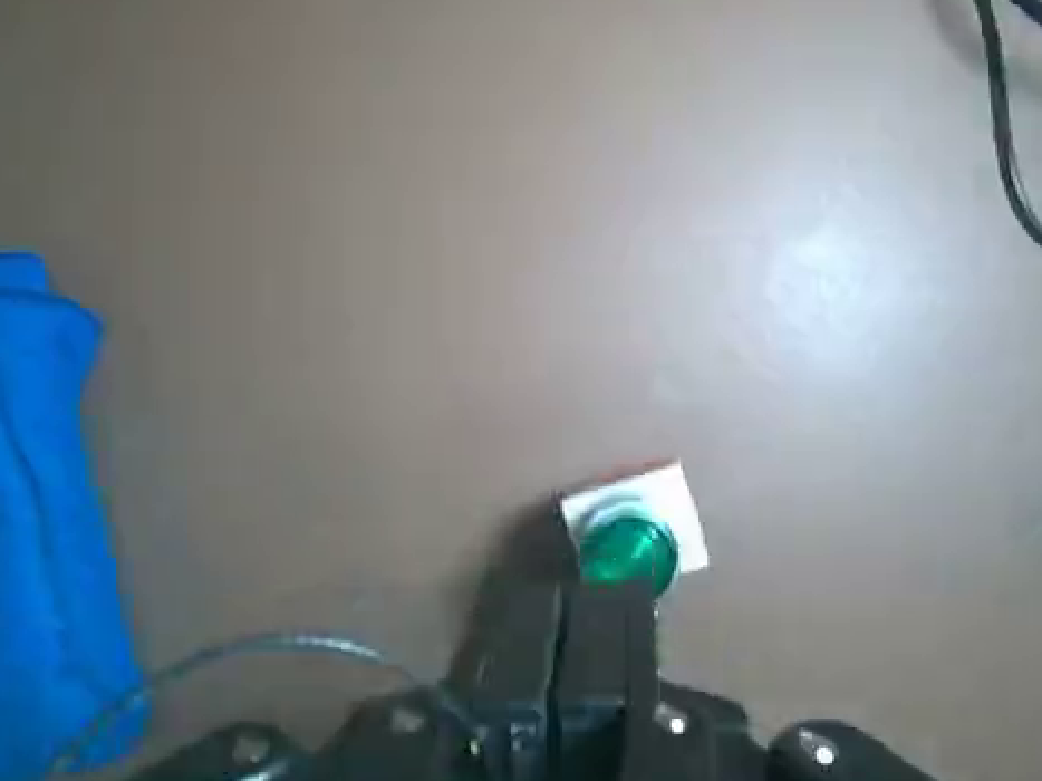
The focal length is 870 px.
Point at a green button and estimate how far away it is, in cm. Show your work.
Pixel: (625, 547)
Edges: (581, 540), (677, 561)
Span in the image = sqrt((677 - 581)^2 + (561 - 540)^2) = 98 px
True span ≈ 2.5 cm
Distance = focal length * true span / span in the image = 870 * 2.5 / 98 = 22.2 cm
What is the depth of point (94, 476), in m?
0.300
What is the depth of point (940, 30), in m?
0.290
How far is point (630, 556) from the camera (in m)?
0.216
